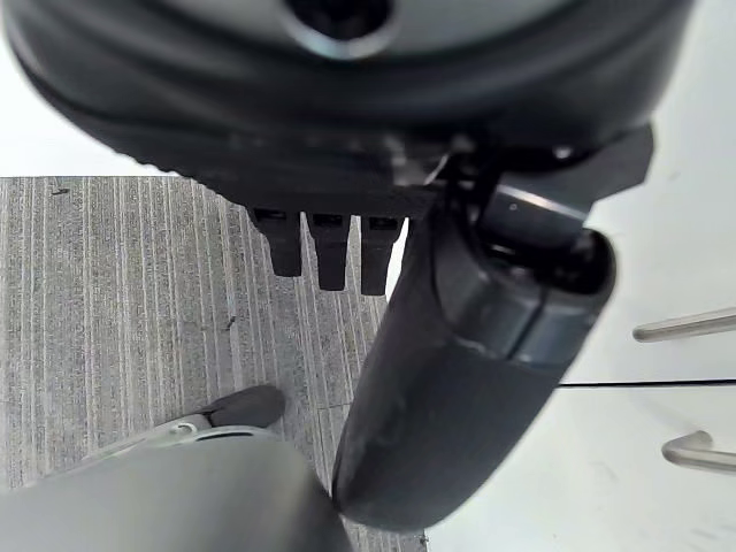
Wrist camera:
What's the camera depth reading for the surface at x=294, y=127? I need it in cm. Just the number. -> 4.8
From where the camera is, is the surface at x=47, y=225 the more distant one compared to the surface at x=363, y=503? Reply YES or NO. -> YES
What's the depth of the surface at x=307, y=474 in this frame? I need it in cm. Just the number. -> 10.4
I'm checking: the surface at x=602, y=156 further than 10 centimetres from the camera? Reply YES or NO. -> NO
